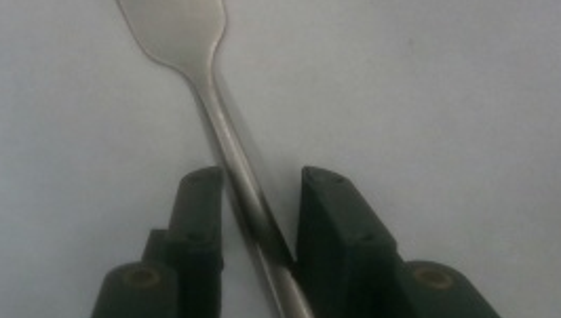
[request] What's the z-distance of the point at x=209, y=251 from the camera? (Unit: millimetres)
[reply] about 71 millimetres
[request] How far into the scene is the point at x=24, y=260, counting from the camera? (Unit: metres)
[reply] about 0.109 metres
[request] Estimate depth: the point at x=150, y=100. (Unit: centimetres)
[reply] about 11.2 centimetres
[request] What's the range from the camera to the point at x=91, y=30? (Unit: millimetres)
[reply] about 110 millimetres
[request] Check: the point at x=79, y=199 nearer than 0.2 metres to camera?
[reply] yep
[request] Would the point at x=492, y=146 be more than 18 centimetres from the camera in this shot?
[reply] nope
